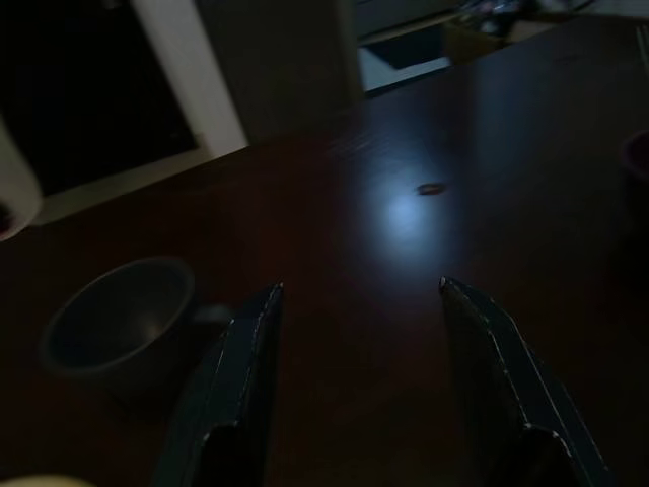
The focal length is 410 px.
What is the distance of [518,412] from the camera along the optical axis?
6.8cm

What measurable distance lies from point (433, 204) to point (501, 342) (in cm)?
30.8

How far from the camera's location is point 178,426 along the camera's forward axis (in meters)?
0.066

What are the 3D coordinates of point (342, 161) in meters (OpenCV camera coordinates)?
(0.015, -0.093, 0.470)

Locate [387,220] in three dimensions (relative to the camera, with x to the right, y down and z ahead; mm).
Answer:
(53, -21, 372)

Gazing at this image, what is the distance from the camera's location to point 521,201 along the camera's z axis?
353 mm

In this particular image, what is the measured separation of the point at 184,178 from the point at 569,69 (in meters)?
0.516

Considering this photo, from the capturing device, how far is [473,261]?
1.025ft

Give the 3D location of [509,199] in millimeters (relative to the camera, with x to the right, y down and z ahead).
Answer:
(156, -38, 358)

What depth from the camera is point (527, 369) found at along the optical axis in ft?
0.241

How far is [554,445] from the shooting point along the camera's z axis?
0.064 meters

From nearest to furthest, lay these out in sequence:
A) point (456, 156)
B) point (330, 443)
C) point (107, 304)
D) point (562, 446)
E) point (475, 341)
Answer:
1. point (562, 446)
2. point (475, 341)
3. point (330, 443)
4. point (107, 304)
5. point (456, 156)

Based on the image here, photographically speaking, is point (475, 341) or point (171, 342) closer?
point (475, 341)

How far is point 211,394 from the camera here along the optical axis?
0.070 meters

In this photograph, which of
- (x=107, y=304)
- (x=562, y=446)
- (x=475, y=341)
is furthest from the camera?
(x=107, y=304)

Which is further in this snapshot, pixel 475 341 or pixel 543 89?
pixel 543 89

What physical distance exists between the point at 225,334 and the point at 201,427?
22 mm

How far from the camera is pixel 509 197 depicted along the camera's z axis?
1.181 ft

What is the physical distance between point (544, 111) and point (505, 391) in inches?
18.88

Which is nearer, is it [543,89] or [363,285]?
[363,285]

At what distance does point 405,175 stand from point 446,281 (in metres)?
0.326

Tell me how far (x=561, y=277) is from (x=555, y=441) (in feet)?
0.824

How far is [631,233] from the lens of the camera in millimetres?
299
